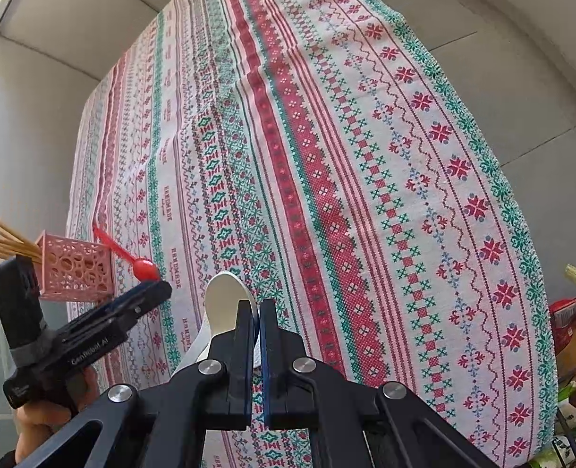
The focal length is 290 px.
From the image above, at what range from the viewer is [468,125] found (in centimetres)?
16.9

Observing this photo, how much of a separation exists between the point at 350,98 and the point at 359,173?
2.61 inches

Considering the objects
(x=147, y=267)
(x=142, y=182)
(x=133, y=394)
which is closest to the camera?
(x=133, y=394)

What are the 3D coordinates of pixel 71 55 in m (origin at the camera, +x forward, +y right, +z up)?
(0.742, -0.833, 0.723)

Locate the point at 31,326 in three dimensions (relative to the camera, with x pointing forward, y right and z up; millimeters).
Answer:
(141, -185, -69)

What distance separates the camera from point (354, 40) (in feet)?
0.71

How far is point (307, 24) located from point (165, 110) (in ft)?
0.71

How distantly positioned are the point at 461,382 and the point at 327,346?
100 mm

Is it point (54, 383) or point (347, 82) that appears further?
point (347, 82)

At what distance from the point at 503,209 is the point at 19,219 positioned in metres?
0.91

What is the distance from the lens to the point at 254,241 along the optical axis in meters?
0.23

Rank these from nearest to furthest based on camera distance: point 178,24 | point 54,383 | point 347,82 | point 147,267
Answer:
1. point 54,383
2. point 347,82
3. point 147,267
4. point 178,24

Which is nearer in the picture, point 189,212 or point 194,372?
point 194,372

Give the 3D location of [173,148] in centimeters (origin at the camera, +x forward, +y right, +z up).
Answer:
(30.5, -12.9, 9.9)

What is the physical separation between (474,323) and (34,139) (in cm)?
106.0

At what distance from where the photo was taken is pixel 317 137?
0.735 ft

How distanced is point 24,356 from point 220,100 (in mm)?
298

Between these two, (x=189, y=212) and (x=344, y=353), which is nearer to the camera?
(x=344, y=353)

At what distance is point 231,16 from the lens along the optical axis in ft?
1.05

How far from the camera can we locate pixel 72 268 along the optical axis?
27.8 centimetres

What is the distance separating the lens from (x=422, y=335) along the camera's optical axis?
6.51 inches

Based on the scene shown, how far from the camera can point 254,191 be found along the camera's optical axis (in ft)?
0.79

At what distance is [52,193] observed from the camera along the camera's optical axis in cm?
63.1
